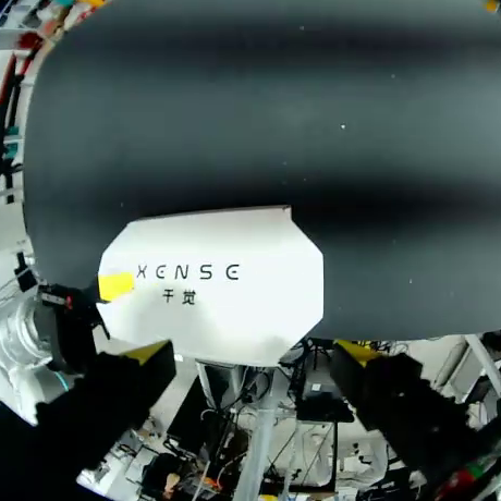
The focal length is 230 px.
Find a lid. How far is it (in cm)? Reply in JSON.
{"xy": [214, 284], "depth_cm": 21.5}
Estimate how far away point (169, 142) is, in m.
0.255
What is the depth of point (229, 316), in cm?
20.8
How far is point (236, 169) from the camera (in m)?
0.249
